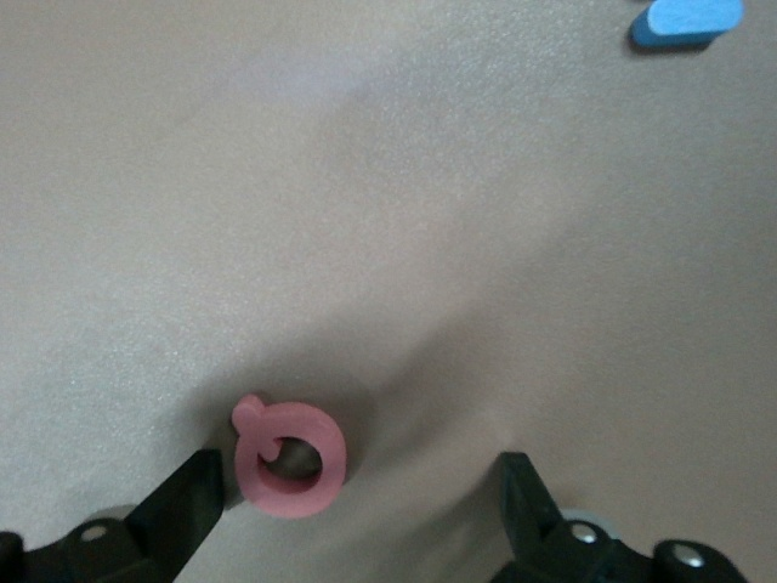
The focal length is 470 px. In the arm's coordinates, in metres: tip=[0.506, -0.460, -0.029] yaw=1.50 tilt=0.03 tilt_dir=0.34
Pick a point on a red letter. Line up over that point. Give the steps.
Red letter: at (289, 457)
Where the gripper would land: (362, 474)
Gap right in the image ≈ -0.020 m
Gap up in the image ≈ 0.018 m
Image right, in the arm's axes = (cos(yaw), sin(yaw)) = (cos(1.50), sin(1.50)) = (0.071, 0.997)
Image up, in the arm's axes = (-sin(yaw), cos(yaw)) = (-0.997, 0.071)
Move = gap right × image right + gap up × image up = -0.020 × (0.071, 0.997) + 0.018 × (-0.997, 0.071) = (-0.019, -0.019) m
Target = tip + move = (0.506, -0.460) + (-0.019, -0.019) = (0.487, -0.479) m
Distance to move = √((-0.019)² + (-0.019)²) = 0.027 m
Lined up before moving (within 0.02 m)? 0.027 ≥ 0.02, so no
